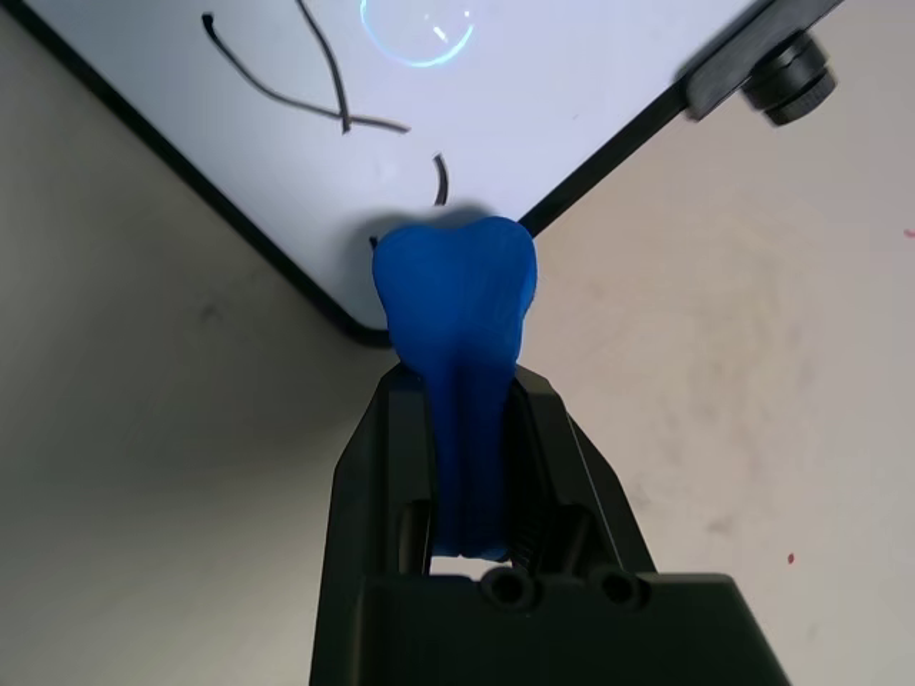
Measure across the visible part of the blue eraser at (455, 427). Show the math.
Real size ~ 7.0 cm
Endpoints: (455, 226), (455, 556)
Size in the image = 556 - 226 = 330 px
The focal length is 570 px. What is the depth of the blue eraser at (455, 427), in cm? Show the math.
Distance = focal length * real size / size in the image = 570 * 7.0 / 330 = 12.1 cm
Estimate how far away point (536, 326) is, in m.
0.168
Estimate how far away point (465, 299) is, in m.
0.122
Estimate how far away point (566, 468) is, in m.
0.095
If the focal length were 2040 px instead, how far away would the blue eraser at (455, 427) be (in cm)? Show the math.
Distance = focal length * real size / size in the image = 2040 * 7.0 / 330 = 43.3 cm
